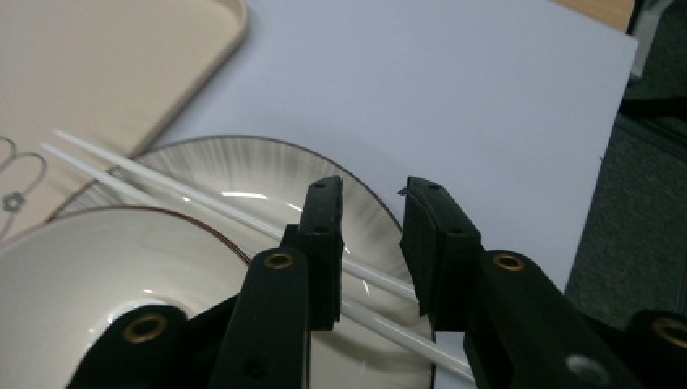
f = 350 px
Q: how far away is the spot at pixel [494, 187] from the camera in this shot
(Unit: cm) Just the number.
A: 21.0
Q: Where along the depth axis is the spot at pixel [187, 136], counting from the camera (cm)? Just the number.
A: 21.0
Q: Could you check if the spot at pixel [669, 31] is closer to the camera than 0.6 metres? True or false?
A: false
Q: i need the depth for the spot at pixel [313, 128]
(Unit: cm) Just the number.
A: 21.8
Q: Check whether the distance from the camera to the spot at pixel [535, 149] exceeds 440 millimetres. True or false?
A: false
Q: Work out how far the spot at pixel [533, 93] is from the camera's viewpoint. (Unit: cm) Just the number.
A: 23.9
